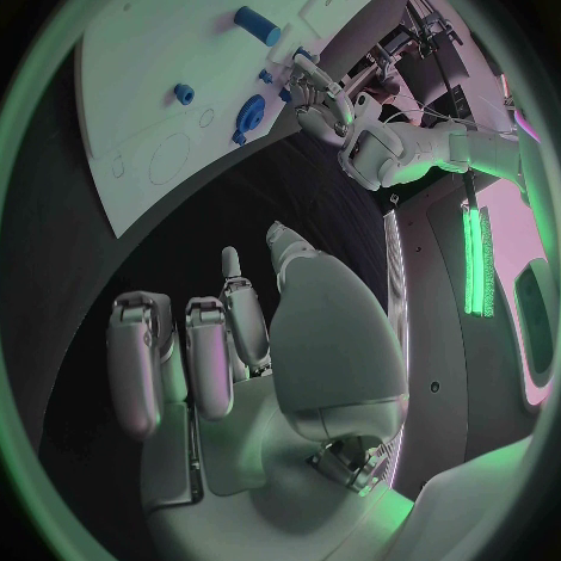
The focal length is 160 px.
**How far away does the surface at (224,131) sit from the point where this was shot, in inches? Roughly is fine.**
8

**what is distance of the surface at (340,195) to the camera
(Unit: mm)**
1448

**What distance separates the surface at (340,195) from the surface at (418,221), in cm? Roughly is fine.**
130

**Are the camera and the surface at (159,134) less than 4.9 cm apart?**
No

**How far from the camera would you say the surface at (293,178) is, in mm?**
985

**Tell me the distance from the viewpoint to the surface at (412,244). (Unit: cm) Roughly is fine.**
161

